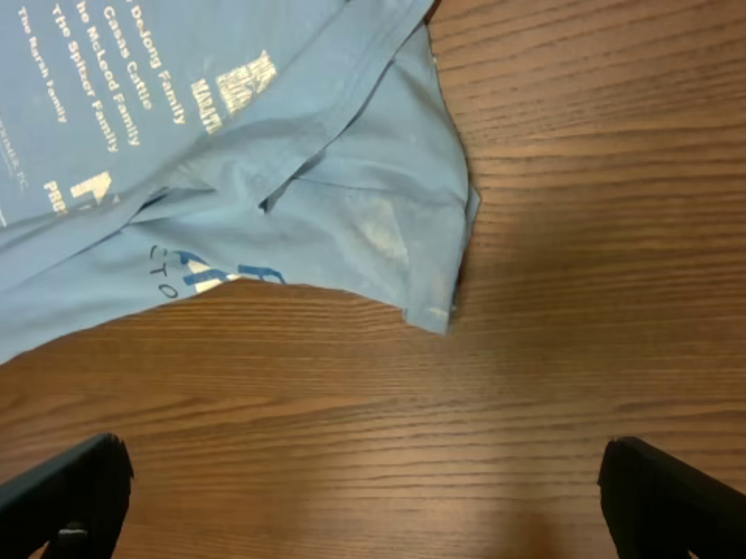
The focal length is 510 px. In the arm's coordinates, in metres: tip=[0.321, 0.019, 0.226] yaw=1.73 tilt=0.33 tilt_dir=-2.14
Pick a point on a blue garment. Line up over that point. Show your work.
Blue garment: at (308, 191)
Where the gripper would land: (459, 259)
Gap right in the picture ≈ -0.102 m
Gap up in the picture ≈ 0.040 m
Picture right, in the arm's axes = (cos(yaw), sin(yaw)) = (cos(1.73), sin(1.73)) = (-0.159, 0.987)
Picture up, in the arm's axes = (-sin(yaw), cos(yaw)) = (-0.987, -0.159)
Move = gap right × picture right + gap up × picture up = -0.102 × (-0.159, 0.987) + 0.040 × (-0.987, -0.159) = (-0.023, -0.107) m
Target = tip + move = (0.321, 0.019) + (-0.023, -0.107) = (0.298, -0.088) m
Length of the move = √((-0.023)² + (-0.107)²) = 0.109 m
Lined up to begin with (within 0.02 m)? 0.109 ≥ 0.02, so no
